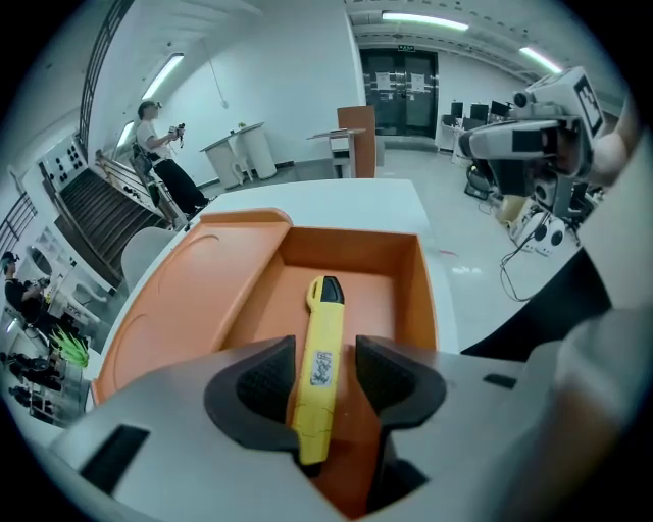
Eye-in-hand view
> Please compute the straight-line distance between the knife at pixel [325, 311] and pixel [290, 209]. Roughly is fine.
24cm
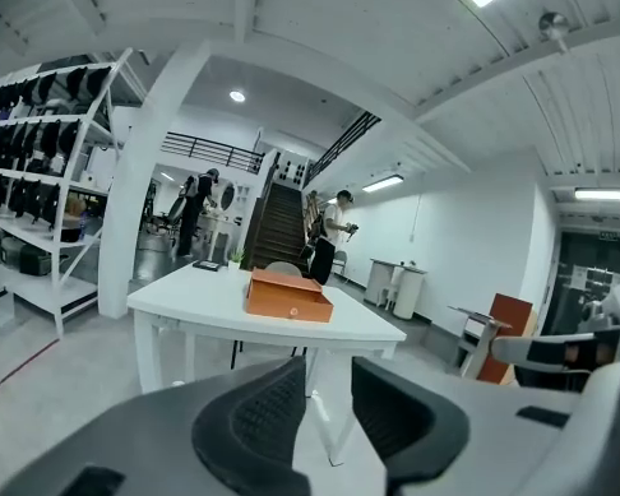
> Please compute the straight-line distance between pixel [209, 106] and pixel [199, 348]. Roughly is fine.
860cm
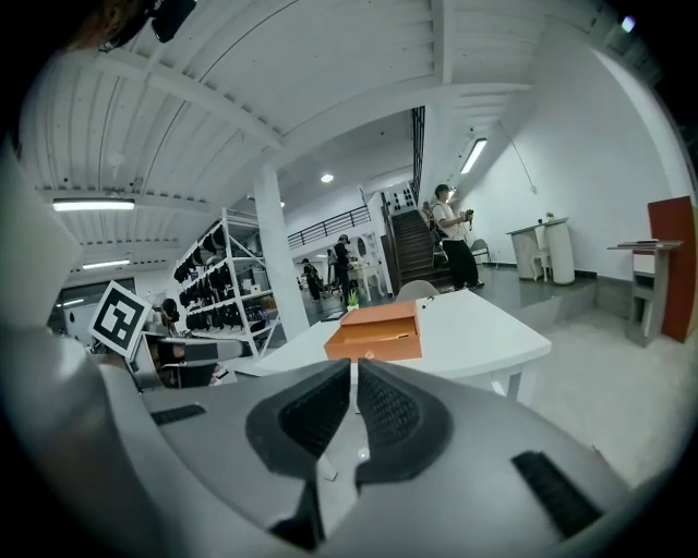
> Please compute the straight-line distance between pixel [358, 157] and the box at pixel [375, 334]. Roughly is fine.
783cm
